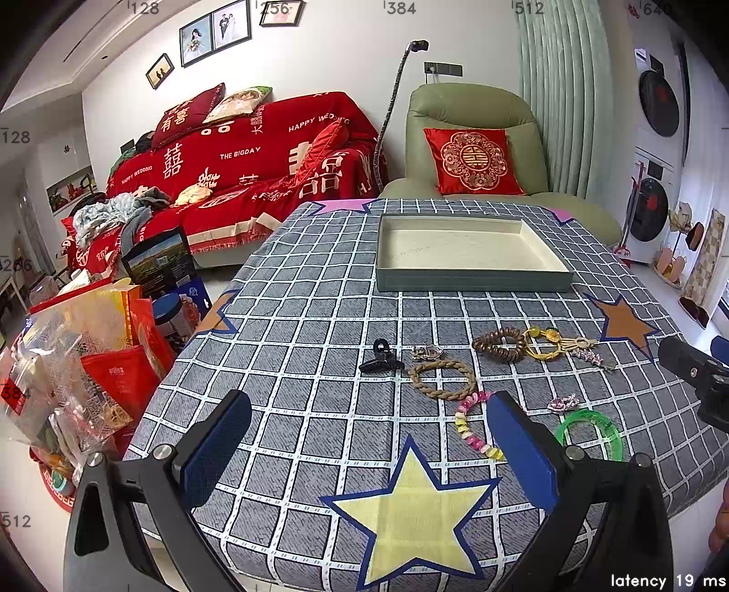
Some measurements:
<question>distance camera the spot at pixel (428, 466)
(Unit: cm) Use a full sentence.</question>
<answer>The distance from the camera to the spot at pixel (428, 466) comes out to 18.9 centimeters.</answer>
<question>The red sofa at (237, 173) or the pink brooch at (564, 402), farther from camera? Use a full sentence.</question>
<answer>Comparing the red sofa at (237, 173) with the pink brooch at (564, 402), the object at greater depth is the red sofa.</answer>
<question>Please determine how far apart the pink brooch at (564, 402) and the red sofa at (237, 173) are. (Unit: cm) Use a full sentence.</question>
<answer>Going straight from the pink brooch at (564, 402) to the red sofa at (237, 173) covers 192.5 centimeters.</answer>
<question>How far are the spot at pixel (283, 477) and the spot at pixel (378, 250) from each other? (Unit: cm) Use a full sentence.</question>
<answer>From the spot at pixel (283, 477) to the spot at pixel (378, 250) it is 31.1 centimeters.</answer>
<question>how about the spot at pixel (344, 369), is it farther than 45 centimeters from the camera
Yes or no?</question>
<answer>no</answer>
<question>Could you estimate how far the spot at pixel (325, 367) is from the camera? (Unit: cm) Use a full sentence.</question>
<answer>From where the picture was taken, the spot at pixel (325, 367) is about 27.7 centimeters away.</answer>
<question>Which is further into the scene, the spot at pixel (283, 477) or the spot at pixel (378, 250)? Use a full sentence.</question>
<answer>As for the spot at pixel (283, 477) and the spot at pixel (378, 250), the farther away is the spot at pixel (378, 250).</answer>
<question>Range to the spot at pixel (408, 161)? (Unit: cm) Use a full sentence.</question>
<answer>In this image, the depth of the spot at pixel (408, 161) is roughly 127.5 centimeters.</answer>
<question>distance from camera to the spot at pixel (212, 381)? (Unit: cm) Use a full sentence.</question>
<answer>Looking through the camera, the spot at pixel (212, 381) is about 26.3 centimeters away.</answer>
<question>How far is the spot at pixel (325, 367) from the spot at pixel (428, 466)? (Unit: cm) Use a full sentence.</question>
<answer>The 3D distance between the spot at pixel (325, 367) and the spot at pixel (428, 466) comes to 14.0 centimeters.</answer>
